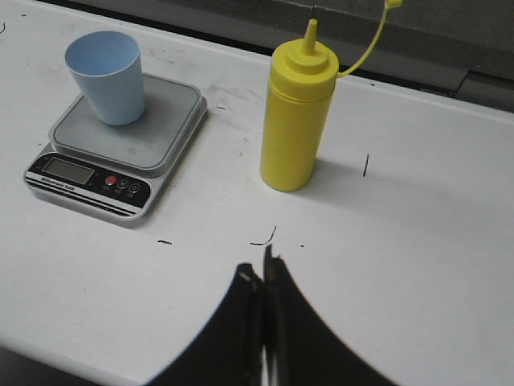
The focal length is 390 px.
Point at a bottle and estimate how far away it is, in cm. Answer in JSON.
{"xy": [303, 70], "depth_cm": 33.4}
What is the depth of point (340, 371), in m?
0.063
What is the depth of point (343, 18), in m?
0.527
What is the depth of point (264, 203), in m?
0.457
